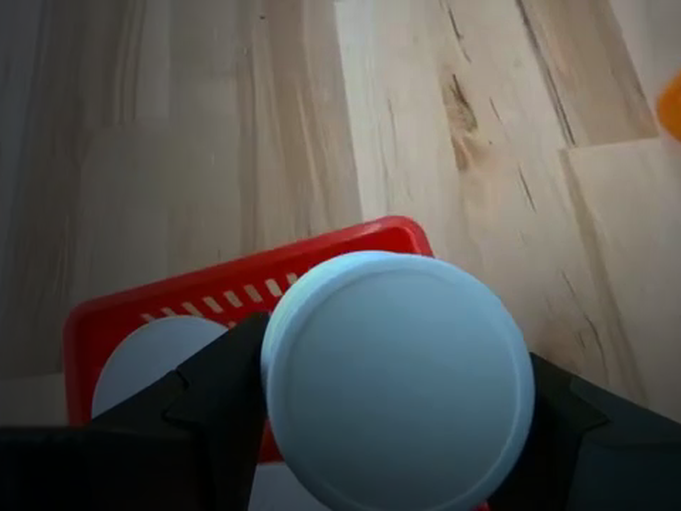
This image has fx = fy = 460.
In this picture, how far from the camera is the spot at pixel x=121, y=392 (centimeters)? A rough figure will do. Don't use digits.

twelve centimetres

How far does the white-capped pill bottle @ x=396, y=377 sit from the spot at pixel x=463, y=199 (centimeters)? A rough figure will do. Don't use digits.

fifteen centimetres

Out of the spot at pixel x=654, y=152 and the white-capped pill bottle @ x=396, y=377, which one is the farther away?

the spot at pixel x=654, y=152

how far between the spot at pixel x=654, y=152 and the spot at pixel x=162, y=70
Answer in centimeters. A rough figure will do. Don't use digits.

twenty-four centimetres

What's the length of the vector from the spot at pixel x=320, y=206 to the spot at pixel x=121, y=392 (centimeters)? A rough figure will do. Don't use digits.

twelve centimetres

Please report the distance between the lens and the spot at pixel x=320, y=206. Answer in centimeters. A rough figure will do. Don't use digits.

twenty centimetres

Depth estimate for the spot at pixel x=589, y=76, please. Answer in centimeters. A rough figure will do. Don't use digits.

twenty-two centimetres

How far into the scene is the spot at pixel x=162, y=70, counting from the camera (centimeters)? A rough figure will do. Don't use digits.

twenty-three centimetres

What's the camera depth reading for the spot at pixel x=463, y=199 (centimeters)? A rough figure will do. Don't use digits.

twenty centimetres

